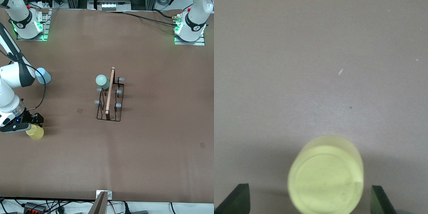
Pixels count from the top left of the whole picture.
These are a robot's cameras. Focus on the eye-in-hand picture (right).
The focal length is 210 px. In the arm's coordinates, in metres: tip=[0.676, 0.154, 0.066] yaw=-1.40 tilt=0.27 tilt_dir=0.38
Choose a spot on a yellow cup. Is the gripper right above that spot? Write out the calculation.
Yellow cup: at (325, 179)
Going straight down, the gripper lands at: (312, 190)
Gap right in the image ≈ 0.012 m
Gap up in the image ≈ 0.011 m
Image right, in the arm's axes = (cos(yaw), sin(yaw)) = (cos(-1.40), sin(-1.40)) = (0.170, -0.985)
Image up, in the arm's axes = (-sin(yaw), cos(yaw)) = (0.985, 0.170)
Move = gap right × image right + gap up × image up = 0.012 × (0.170, -0.985) + 0.011 × (0.985, 0.170) = (0.013, -0.010) m
New position = tip + move = (0.676, 0.154) + (0.013, -0.010) = (0.689, 0.144) m
Length of the move = √(0.013² + (-0.010)²) = 0.016 m
Lined up (within 0.02 m)? 0.016 < 0.02, so yes
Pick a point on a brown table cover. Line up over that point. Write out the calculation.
Brown table cover: at (324, 50)
Going straight down, the gripper lands at: (312, 190)
Gap right in the image ≈ 0.009 m
Gap up in the image ≈ 0.149 m
Image right, in the arm's axes = (cos(yaw), sin(yaw)) = (cos(-1.40), sin(-1.40)) = (0.170, -0.985)
Image up, in the arm's axes = (-sin(yaw), cos(yaw)) = (0.985, 0.170)
Move = gap right × image right + gap up × image up = 0.009 × (0.170, -0.985) + 0.149 × (0.985, 0.170) = (0.148, 0.016) m
New position = tip + move = (0.676, 0.154) + (0.148, 0.016) = (0.824, 0.170) m
Length of the move = √(0.148² + 0.016²) = 0.149 m
Lined up before moving (within 0.02 m)? 0.149 ≥ 0.02, so no
